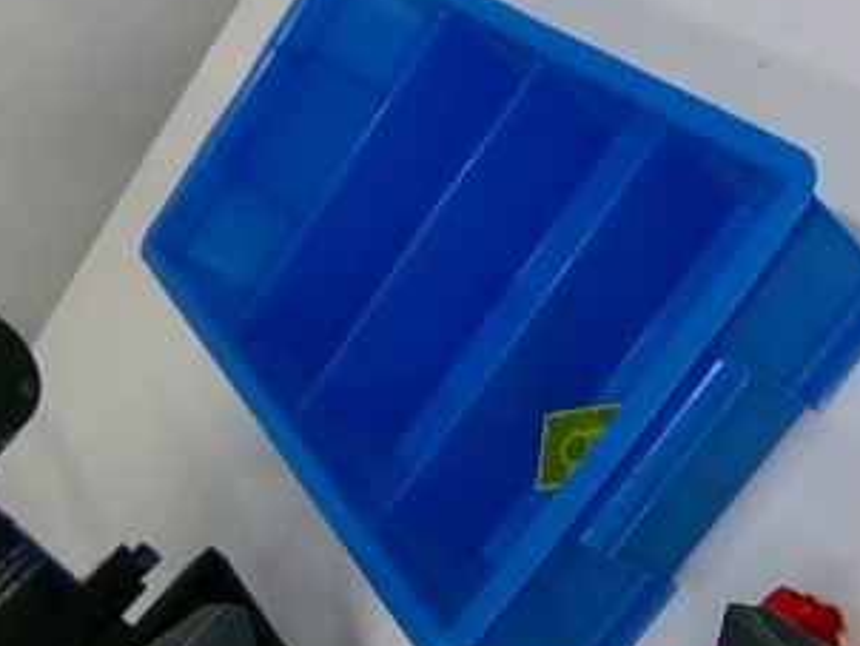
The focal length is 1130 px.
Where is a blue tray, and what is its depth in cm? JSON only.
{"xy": [448, 229], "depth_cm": 48.1}
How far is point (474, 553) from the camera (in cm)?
46.7
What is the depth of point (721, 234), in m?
0.441
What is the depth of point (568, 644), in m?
0.397
